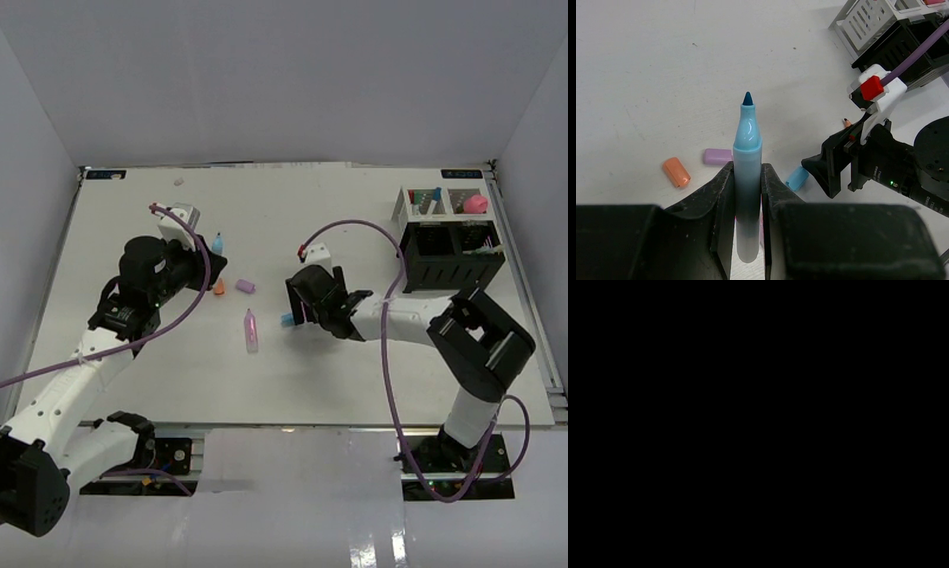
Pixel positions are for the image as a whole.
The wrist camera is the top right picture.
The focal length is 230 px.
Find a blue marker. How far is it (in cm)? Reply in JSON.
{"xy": [747, 151], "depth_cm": 11.1}
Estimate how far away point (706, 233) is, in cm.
7.4
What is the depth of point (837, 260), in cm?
3.0
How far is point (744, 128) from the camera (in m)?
0.111
